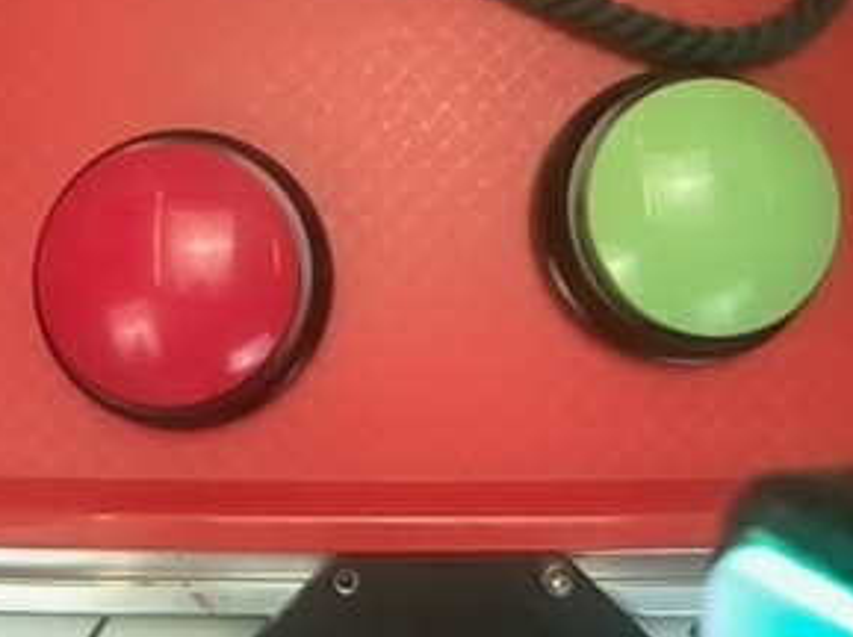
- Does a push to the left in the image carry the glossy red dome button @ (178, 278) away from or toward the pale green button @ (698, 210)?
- Away from
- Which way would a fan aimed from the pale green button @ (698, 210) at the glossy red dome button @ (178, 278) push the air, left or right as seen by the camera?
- Left
